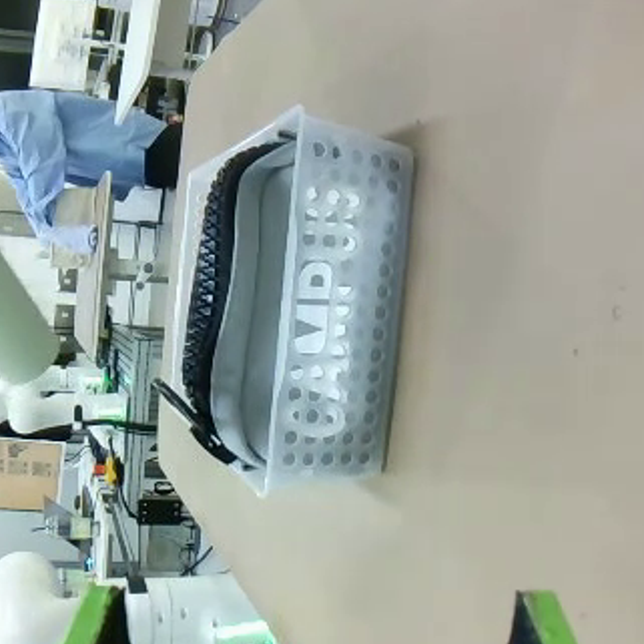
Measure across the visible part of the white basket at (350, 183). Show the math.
Actual size ≈ 20.0 cm
Opposite edges: (268, 491), (305, 116)
Apparent size = √((305 - 268)² + (491 - 116)²) = 377 px
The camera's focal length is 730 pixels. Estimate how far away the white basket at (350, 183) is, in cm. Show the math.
Depth = focal length · actual size / apparent size = 730 · 20.0 / 377 = 38.7 cm
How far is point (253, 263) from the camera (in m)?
0.409
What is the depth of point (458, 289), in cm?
37.7
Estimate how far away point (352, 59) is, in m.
0.522
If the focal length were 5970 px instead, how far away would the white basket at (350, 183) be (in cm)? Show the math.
Depth = focal length · actual size / apparent size = 5970 · 20.0 / 377 = 316.7 cm
